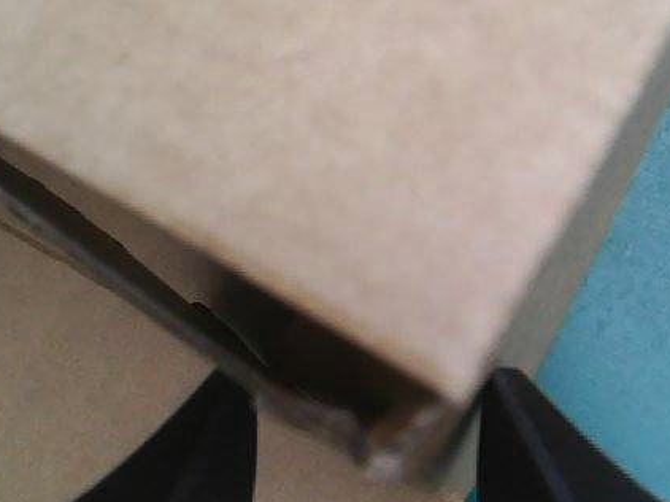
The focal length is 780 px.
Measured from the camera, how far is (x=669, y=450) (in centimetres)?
23.3

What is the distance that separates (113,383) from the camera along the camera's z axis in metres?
0.27

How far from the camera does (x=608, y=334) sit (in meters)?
0.24

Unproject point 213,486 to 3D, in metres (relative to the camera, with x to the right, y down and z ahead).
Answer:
(-0.014, 0.027, 0.094)

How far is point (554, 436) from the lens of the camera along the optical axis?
98 millimetres

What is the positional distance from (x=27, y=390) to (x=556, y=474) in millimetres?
233

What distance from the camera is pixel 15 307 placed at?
0.29 metres

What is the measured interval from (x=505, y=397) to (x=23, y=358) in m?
0.22

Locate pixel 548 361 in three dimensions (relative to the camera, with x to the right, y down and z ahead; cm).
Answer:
(6.6, 3.4, 24.4)

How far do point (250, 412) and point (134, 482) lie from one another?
27mm

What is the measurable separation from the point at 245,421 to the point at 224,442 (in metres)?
0.01

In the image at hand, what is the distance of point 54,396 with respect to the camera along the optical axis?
0.28 metres

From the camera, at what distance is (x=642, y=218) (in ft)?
0.80

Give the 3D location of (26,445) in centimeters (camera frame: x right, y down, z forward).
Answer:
(-10.5, 6.6, 27.7)

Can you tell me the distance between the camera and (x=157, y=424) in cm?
26.8

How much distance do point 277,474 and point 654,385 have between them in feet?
0.40

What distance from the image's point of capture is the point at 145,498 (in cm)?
8.3
